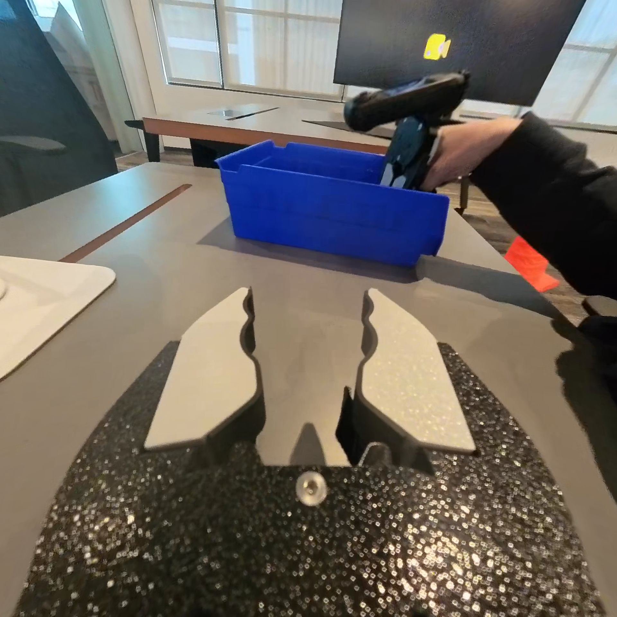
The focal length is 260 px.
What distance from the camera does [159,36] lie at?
9.877 ft

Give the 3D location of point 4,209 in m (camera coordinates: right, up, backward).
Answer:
(-0.824, 0.270, -0.703)

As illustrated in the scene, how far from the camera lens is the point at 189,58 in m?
3.13

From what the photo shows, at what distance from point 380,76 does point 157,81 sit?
2.84 m

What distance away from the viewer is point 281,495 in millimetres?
49

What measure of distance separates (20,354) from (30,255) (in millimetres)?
184

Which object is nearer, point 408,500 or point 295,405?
point 408,500

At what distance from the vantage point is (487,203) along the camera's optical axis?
3.11 m

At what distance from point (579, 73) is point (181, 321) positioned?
16.365ft

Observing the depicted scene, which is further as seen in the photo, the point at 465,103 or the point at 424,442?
the point at 465,103

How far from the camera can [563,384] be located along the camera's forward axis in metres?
0.23

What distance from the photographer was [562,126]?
3.22 metres

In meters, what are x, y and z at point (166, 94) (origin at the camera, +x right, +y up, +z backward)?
(-1.797, 2.713, -3.280)

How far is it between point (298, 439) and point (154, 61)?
4.60 m

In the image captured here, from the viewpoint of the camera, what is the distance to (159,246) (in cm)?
34.9

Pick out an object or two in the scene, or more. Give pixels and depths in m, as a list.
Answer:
- white mat [46, 300]: 0.248 m
- blue bin [334, 213]: 0.330 m
- dark screen [451, 43]: 1.979 m
- grey table [167, 267]: 0.315 m

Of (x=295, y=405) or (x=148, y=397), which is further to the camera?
(x=295, y=405)

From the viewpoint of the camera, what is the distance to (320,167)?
1.570ft
